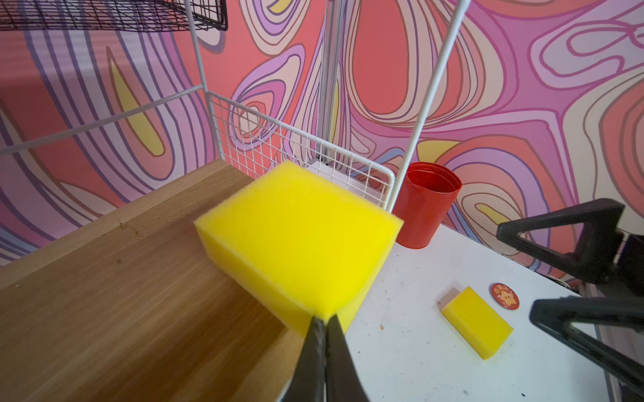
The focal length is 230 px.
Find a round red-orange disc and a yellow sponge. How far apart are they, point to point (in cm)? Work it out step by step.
Round red-orange disc: at (504, 295), depth: about 44.4 cm
Yellow sponge: at (298, 239), depth: about 11.7 cm
Gap in the image plane: about 40.1 cm
Depth gap = 44.4 - 11.7 = 32.7 cm
Distance = sqrt(gap in the image plane^2 + depth gap^2) = sqrt(40.1^2 + 32.7^2) = 51.7 cm
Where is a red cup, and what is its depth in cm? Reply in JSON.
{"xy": [417, 197], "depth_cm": 43.7}
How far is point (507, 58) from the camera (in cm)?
41.2
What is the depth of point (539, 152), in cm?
44.7
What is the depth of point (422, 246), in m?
0.510
